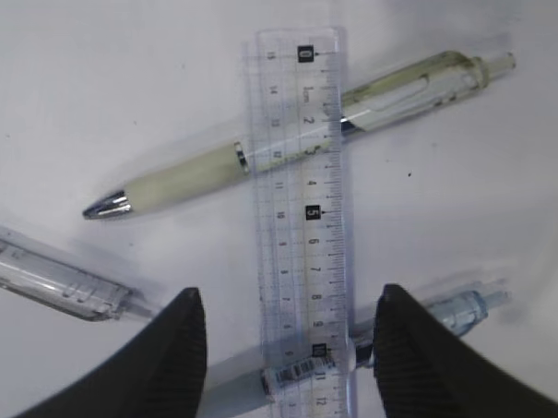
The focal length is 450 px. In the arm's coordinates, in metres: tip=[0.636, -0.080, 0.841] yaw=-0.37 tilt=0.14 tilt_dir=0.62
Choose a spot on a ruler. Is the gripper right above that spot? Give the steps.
Ruler: pixel (302, 232)
Where the gripper would land: (277, 238)
Gap right in the image ≈ 0.009 m
Gap up in the image ≈ 0.002 m
Image right, in the arm's axes = (cos(yaw), sin(yaw)) = (cos(-0.37), sin(-0.37)) = (0.932, -0.362)
Image up, in the arm's axes = (-sin(yaw), cos(yaw)) = (0.362, 0.932)
Move = gap right × image right + gap up × image up = 0.009 × (0.932, -0.362) + 0.002 × (0.362, 0.932) = (0.009, -0.001) m
New position = tip + move = (0.636, -0.080) + (0.009, -0.001) = (0.645, -0.081) m
Length of the move = √(0.009² + (-0.001)²) = 0.009 m
Lined up (within 0.02 m)? 0.009 < 0.02, so yes
